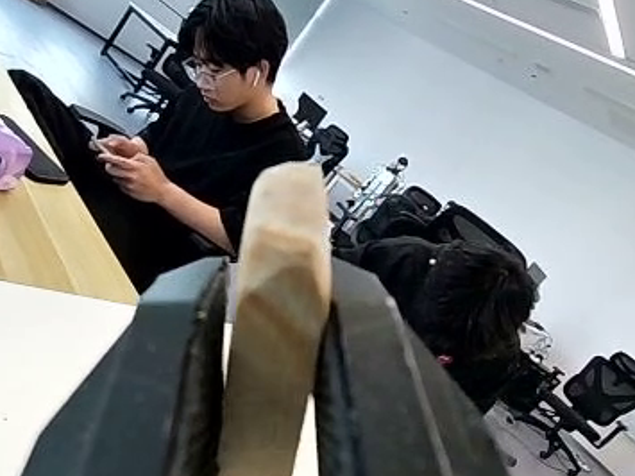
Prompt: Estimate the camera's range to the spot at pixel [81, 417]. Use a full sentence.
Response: Relative to the camera, the spot at pixel [81, 417] sits at a depth of 0.060 m.

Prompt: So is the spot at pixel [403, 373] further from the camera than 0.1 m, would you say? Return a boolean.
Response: false

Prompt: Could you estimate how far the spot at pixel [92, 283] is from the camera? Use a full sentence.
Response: The distance from the camera to the spot at pixel [92, 283] is 0.616 m.

